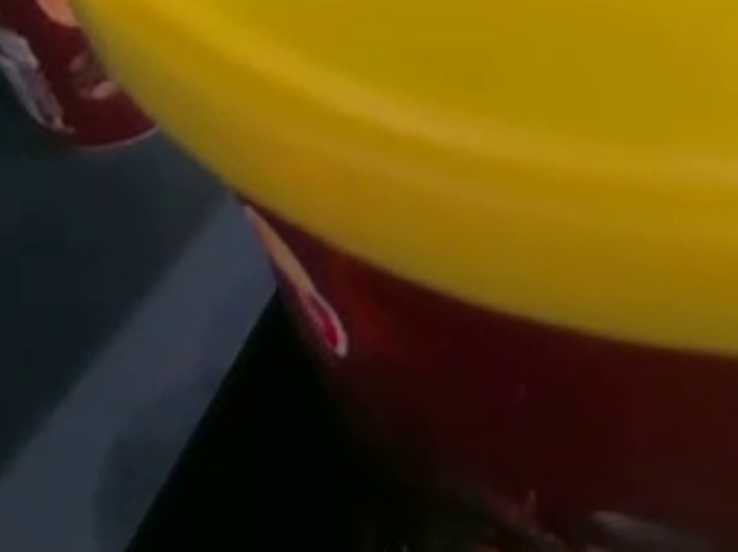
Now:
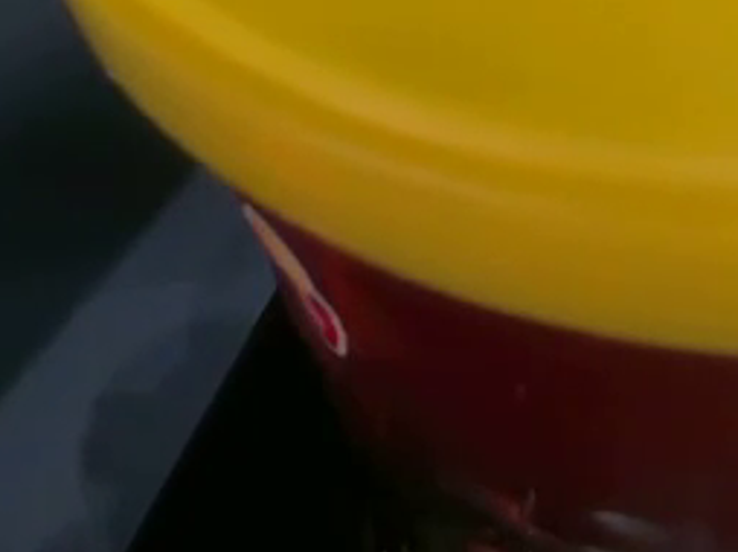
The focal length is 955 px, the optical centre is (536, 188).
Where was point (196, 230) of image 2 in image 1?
[197, 291]
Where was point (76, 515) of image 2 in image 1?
out of view
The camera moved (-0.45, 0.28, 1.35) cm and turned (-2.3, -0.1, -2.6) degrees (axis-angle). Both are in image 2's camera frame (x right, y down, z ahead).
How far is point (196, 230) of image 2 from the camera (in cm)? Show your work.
Same point in image 1: (197, 291)
Lens distortion: small
With the camera's turn undone = (197, 291) rotated by (2.3, 0.1, 2.6) degrees = (197, 237)
Parallax in y = 237 - 230 = 7 px, too small to triangulate
Depth by eye ≈ 31.6 cm
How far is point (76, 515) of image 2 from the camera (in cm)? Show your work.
Same point in image 1: out of view, so can't triangulate
Depth by eye ≈ 26.0 cm
